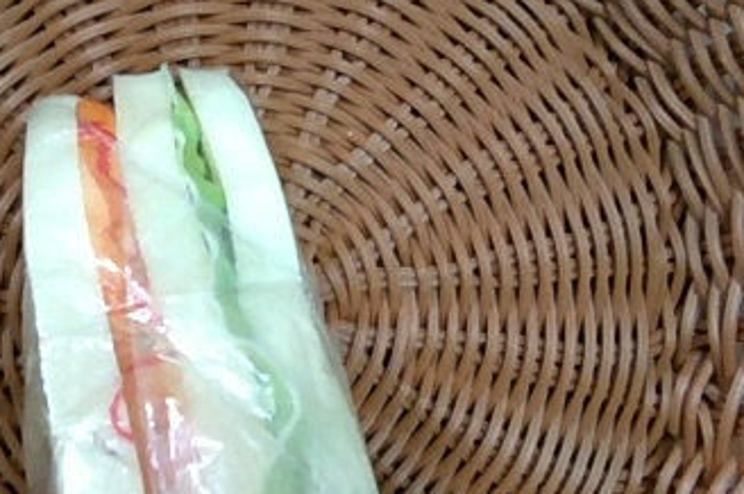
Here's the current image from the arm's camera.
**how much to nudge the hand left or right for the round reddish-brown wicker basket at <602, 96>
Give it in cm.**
10.0 cm to the right

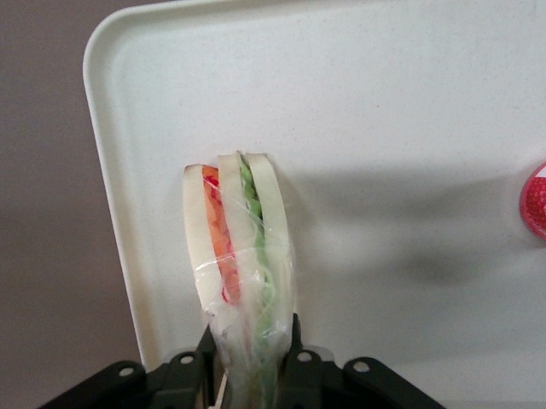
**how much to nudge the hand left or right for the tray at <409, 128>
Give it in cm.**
8.4 cm to the right

